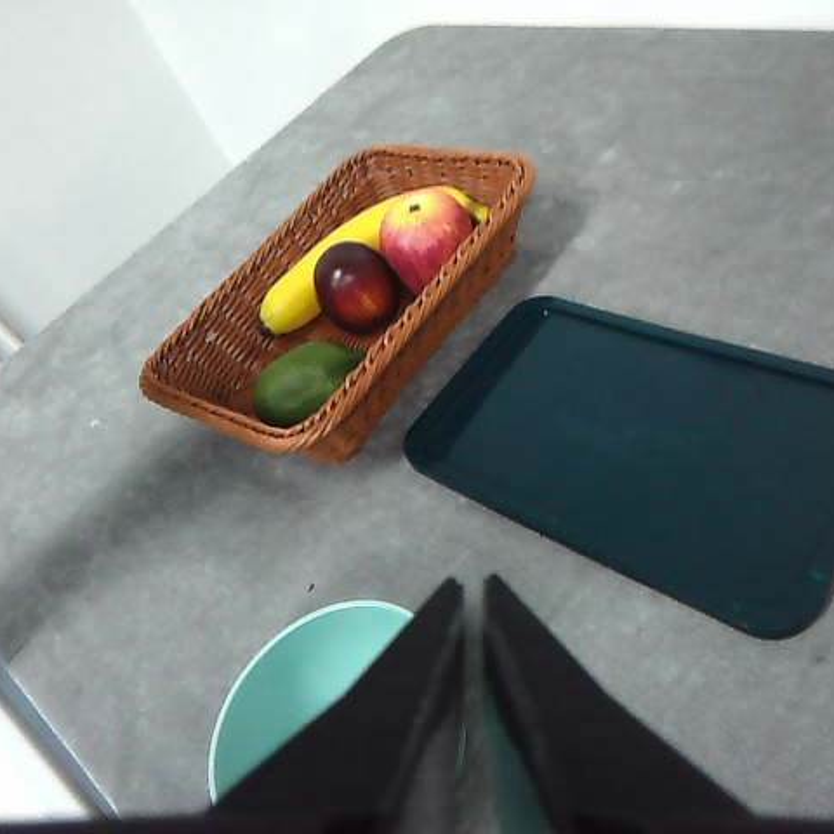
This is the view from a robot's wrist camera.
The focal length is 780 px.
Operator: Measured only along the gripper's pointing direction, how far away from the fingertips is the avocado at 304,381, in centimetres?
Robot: Approximately 37.6 cm.
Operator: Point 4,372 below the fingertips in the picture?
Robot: No.
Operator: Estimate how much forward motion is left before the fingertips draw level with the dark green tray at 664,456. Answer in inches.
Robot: Roughly 11.9 in.
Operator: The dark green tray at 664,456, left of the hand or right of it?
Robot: Right!
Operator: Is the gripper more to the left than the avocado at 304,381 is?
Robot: No
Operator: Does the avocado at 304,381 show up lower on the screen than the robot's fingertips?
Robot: No.
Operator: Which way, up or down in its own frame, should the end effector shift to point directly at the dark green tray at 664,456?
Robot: Down.
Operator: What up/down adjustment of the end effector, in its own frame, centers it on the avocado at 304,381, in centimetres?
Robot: 9.1 cm down.
